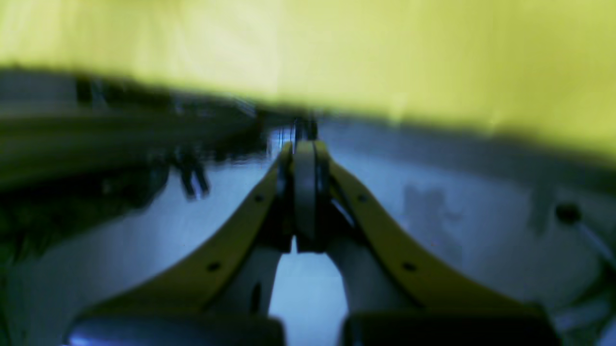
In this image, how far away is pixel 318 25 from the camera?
215 millimetres

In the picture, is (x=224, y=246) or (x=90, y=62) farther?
(x=90, y=62)

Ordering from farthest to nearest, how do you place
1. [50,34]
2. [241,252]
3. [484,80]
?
[50,34] > [484,80] > [241,252]

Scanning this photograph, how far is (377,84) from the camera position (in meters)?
0.214

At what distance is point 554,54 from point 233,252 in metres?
0.252

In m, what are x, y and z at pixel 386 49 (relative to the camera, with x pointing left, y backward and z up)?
(-0.061, -0.208, 0.098)

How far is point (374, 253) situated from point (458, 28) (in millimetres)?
207

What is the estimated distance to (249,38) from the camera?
8.97 inches

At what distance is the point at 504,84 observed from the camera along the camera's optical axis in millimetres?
196

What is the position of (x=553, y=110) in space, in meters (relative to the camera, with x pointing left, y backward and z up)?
(-0.181, -0.193, 0.046)

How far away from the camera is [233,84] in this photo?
239 millimetres

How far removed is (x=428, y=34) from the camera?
0.199 m

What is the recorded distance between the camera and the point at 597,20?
0.580ft

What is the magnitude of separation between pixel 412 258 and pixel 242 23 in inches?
9.35

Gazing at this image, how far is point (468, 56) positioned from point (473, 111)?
1.61 inches

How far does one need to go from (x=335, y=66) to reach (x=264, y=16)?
2.92 inches

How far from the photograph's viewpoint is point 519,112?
0.197 meters

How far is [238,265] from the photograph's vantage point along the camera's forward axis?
58 mm

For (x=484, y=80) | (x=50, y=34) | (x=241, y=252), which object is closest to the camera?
(x=241, y=252)

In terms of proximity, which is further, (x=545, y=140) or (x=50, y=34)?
(x=50, y=34)

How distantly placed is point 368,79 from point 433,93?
0.169 feet

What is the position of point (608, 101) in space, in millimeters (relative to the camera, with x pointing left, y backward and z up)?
(-215, -185, 51)

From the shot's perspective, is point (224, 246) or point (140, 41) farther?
point (140, 41)
